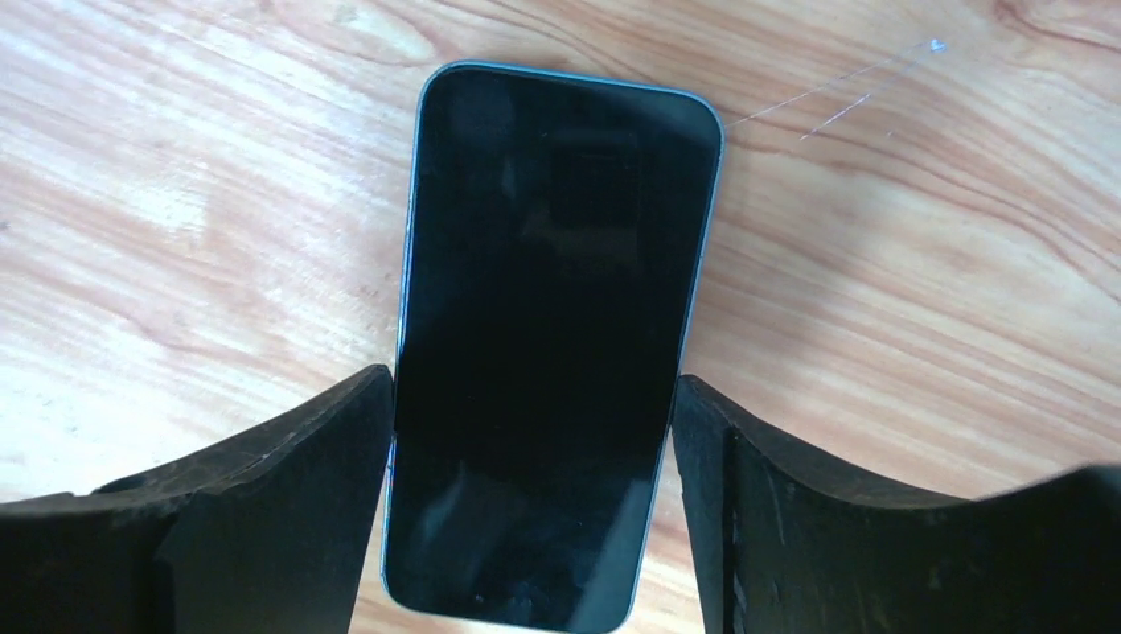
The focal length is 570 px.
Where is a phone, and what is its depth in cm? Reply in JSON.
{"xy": [566, 161], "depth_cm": 13.1}
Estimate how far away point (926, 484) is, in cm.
16.9
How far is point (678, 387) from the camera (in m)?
0.138
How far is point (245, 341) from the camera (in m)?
0.176
